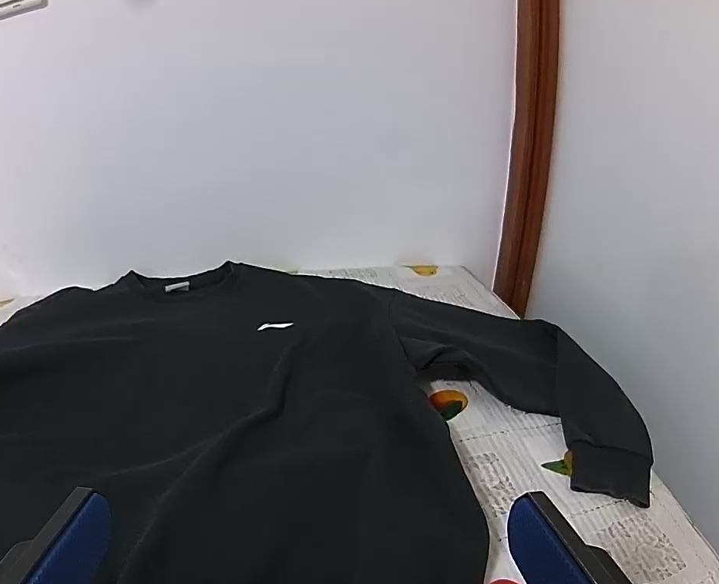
**Which sits in front relative to the camera, point (710, 414) or the table at (609, 527)? Return JSON.**
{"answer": "table at (609, 527)"}

**The small white swoosh-like logo at (275, 325) and point (491, 208): which one is nearer to the camera? Return JSON.**
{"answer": "small white swoosh-like logo at (275, 325)"}

**please estimate depth for point (287, 486)
I need it in m. Return JSON.**
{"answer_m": 0.363}

**What's the camera's distance to point (347, 464) in m? Return JSON.**
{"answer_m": 0.388}

**Does point (613, 478) appear deeper in the image than point (544, 326)? Return JSON.**
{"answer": false}

**Point (294, 260) — depth in m? Return JSON.**
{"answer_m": 0.798}

